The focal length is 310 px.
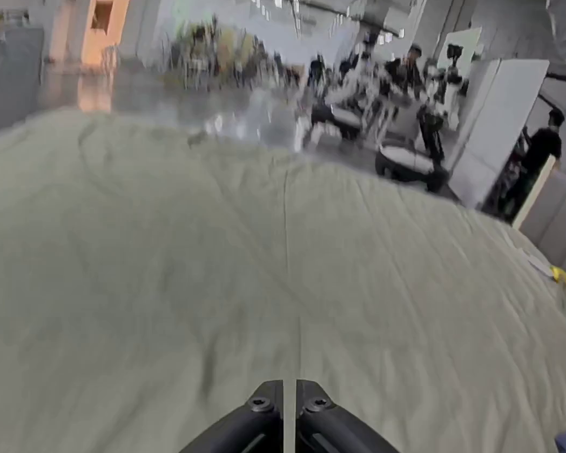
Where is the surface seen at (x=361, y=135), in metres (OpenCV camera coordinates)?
(1.122, -1.320, 4.237)

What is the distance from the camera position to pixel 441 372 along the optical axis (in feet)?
1.140

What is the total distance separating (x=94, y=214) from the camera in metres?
0.435

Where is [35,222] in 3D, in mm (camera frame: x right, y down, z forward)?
(-379, -14, 375)

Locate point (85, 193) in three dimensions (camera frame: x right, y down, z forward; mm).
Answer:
(-353, -65, 479)

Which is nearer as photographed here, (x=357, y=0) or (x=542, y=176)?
(x=542, y=176)

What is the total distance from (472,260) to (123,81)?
557.5 centimetres

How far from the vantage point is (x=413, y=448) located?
243 millimetres

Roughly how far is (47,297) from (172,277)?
0.160 meters

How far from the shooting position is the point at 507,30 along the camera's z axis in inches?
181.06

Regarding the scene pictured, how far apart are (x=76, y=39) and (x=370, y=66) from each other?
6303mm

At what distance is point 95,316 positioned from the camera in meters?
0.285

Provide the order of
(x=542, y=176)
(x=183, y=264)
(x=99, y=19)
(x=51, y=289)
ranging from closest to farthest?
(x=51, y=289) < (x=183, y=264) < (x=542, y=176) < (x=99, y=19)

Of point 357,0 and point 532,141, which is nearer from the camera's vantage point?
point 532,141

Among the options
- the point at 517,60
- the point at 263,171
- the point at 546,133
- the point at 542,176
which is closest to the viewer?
the point at 263,171

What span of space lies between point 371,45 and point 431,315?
402.4cm

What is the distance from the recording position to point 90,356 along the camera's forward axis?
24.4 cm

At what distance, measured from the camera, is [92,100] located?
10.482ft

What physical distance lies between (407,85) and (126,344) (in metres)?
3.098

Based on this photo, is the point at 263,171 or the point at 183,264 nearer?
the point at 183,264

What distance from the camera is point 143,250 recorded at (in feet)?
1.305

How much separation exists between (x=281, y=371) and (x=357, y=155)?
3.456m

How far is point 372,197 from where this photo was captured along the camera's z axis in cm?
84.9
